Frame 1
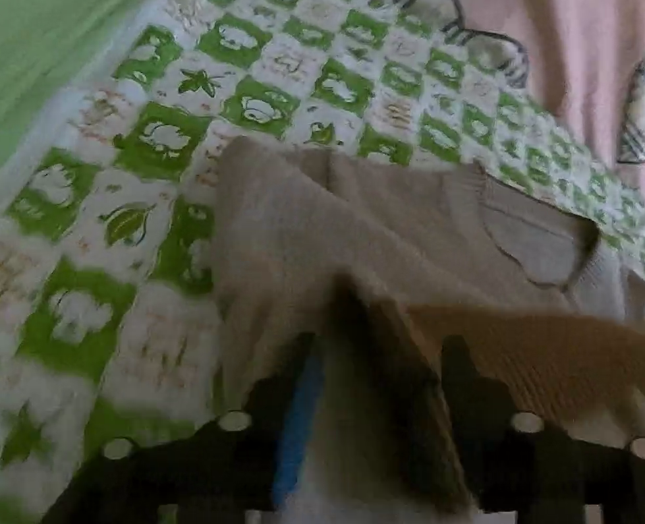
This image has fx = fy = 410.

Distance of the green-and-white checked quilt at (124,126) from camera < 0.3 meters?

yep

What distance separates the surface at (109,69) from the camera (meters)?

approximately 0.182 meters

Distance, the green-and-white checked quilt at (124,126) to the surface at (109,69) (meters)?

approximately 0.042 meters

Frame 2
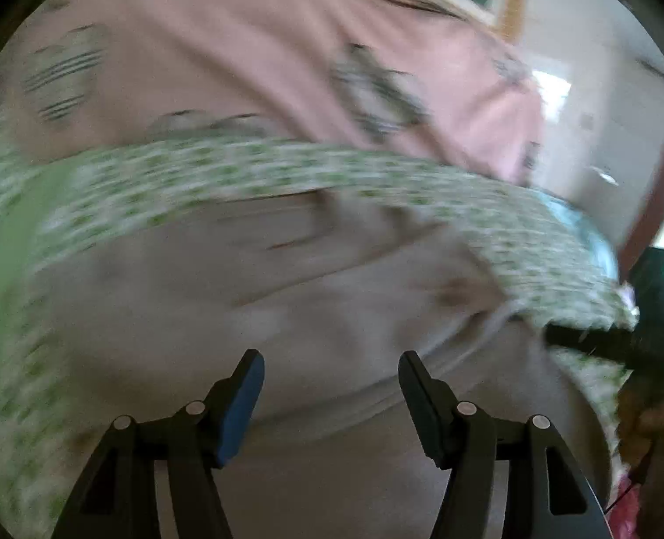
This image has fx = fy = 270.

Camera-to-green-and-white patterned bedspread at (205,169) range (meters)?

approximately 0.331 meters

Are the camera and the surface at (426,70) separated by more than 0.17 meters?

yep

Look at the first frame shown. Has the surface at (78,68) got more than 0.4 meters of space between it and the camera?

nope

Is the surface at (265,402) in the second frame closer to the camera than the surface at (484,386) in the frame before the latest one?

nope

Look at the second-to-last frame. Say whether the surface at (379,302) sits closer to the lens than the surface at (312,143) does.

yep

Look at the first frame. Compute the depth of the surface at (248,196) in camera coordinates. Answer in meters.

approximately 0.175 meters

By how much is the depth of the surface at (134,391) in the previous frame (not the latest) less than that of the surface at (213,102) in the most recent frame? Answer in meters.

0.213 meters

